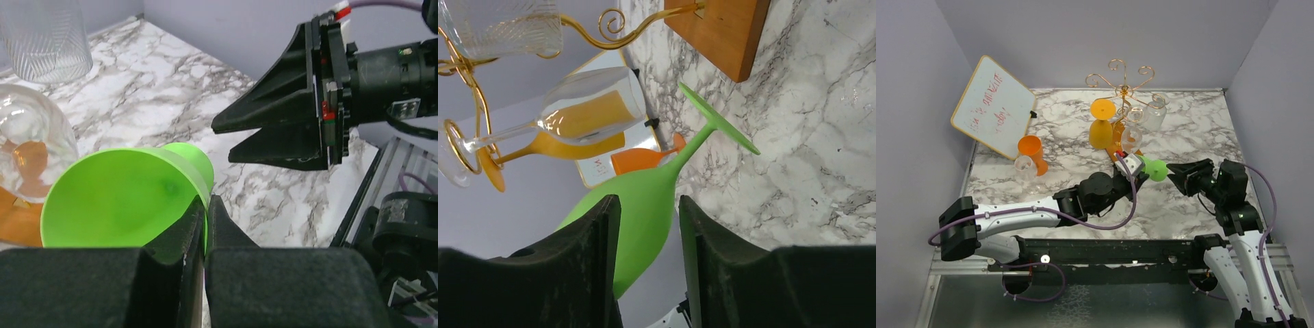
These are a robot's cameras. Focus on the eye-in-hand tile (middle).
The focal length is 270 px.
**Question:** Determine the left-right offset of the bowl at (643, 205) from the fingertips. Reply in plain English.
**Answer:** 0.5 centimetres to the left, approximately.

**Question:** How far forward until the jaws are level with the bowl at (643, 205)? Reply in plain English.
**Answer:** 1.9 centimetres more.

